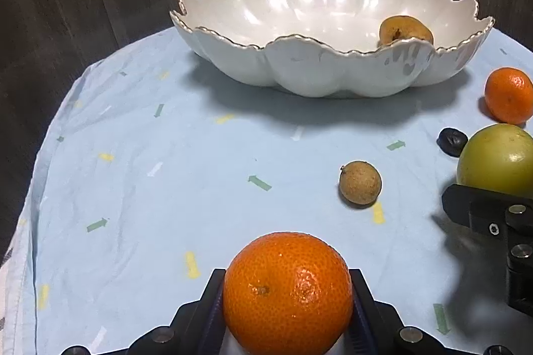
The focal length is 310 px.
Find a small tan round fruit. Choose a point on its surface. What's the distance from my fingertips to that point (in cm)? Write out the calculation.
Where the fingertips would meet: at (285, 278), depth ~ 13.1 cm
Small tan round fruit: at (360, 181), depth ~ 14.9 cm
Ahead = object depth - fingertip depth = 14.9 - 13.1 = 1.8 cm
Right of the fingertips ~ 3.7 cm
Down from the fingertips ~ -4.3 cm
Straight-line distance = sqrt(ahead**2 + right**2 + down**2) = sqrt(1.8**2 + 3.7**2 + (-4.3)**2) = 6.0 cm
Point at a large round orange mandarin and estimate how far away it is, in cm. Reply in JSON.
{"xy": [288, 304], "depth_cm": 8.7}
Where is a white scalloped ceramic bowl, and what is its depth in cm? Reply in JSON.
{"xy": [265, 16], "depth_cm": 30.8}
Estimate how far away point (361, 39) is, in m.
0.280
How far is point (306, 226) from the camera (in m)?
0.153
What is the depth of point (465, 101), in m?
0.212
